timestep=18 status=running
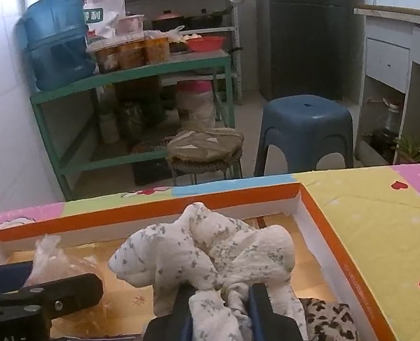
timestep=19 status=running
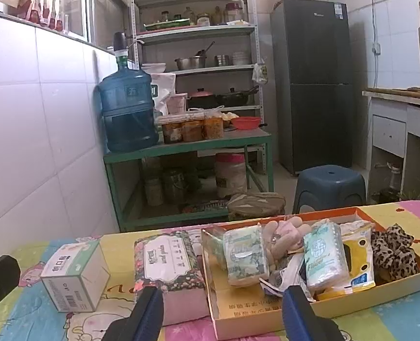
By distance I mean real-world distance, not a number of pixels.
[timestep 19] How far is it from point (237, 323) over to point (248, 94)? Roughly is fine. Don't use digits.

two hundred thirty-six centimetres

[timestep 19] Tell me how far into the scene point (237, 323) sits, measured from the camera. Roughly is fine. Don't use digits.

twenty-eight centimetres

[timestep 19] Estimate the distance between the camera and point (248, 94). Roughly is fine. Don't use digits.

two hundred forty-eight centimetres

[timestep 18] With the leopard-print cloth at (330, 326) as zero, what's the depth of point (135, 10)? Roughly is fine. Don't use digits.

one hundred ninety-three centimetres

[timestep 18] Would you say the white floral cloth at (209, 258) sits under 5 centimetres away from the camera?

no

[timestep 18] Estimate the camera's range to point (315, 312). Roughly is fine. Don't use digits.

eleven centimetres

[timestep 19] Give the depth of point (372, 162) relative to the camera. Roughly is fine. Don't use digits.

one hundred fifty-three centimetres

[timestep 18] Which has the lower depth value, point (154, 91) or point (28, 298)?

point (28, 298)

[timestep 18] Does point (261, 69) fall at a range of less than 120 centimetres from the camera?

no

